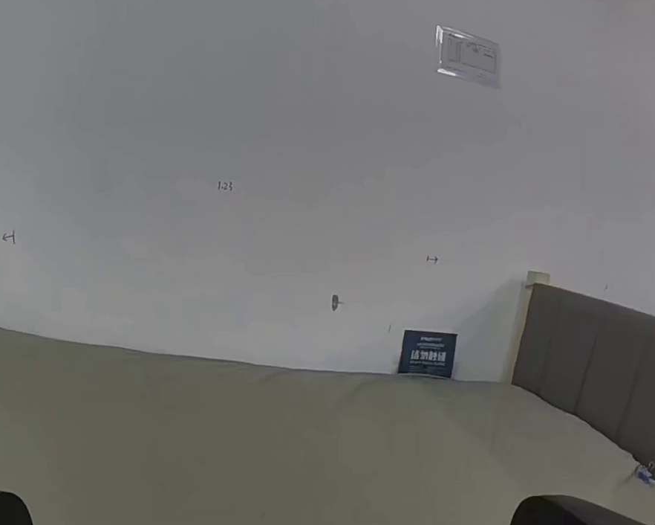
As seen in the photo, which lies farther from the camera: the spot at 128,167 or the spot at 460,239? Use a full sentence. Of the spot at 128,167 and the spot at 460,239, the camera is farther from the spot at 460,239.
As seen in the photo, which lies farther from the camera: the spot at 630,353 or the spot at 217,332? Use a full sentence. Of the spot at 630,353 and the spot at 217,332, the camera is farther from the spot at 217,332.
Using depth, how far is the spot at 114,343 from the spot at 300,363? Use a full sentence. The distance of the spot at 114,343 from the spot at 300,363 is about 21.2 in.
Distance, the spot at 128,167 to the spot at 217,332? Use a full sentence. The straight-line distance between the spot at 128,167 and the spot at 217,332 is 20.4 in.
What's the straight distance from the spot at 630,353 over to the spot at 460,239? Use a full sentence. The straight-line distance between the spot at 630,353 and the spot at 460,239 is 23.2 in.
